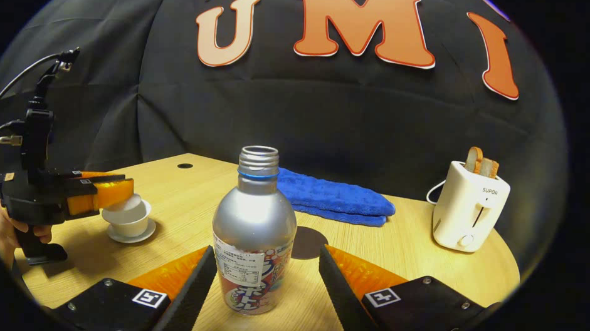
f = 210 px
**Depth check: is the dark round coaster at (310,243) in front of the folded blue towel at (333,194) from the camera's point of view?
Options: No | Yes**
Yes

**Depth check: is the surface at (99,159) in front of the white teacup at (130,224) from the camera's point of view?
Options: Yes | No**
No

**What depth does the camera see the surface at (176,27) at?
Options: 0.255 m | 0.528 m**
0.528 m

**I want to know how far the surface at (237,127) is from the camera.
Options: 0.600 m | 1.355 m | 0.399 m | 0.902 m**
0.600 m

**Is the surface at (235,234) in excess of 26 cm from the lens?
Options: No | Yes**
No

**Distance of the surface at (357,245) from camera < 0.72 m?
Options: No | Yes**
Yes

